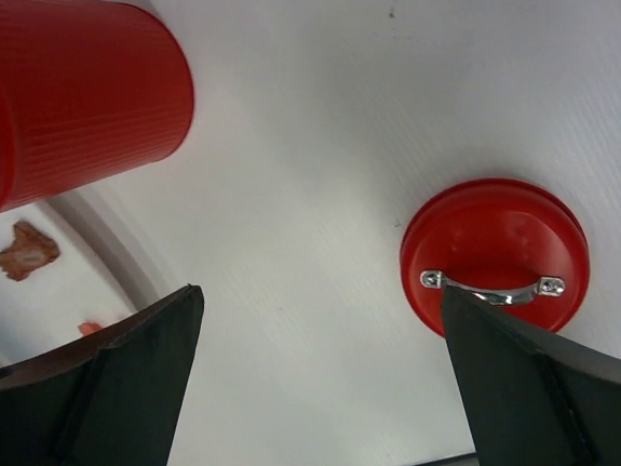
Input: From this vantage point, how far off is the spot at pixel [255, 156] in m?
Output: 0.287
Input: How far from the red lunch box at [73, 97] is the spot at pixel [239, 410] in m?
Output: 0.297
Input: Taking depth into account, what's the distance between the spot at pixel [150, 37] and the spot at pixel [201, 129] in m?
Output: 0.063
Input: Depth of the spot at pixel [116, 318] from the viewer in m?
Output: 0.384
